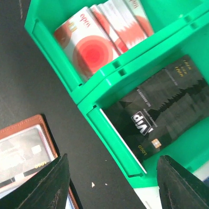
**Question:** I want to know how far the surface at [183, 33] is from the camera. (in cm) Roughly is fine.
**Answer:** 17 cm.

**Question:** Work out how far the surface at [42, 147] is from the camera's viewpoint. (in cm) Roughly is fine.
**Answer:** 23 cm.

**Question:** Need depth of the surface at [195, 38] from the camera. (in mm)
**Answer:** 204 mm.

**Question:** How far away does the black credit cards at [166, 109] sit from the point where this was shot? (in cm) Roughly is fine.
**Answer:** 22 cm.

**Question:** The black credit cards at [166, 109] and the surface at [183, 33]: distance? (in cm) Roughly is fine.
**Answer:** 10 cm.

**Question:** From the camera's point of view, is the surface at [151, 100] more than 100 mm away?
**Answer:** Yes.

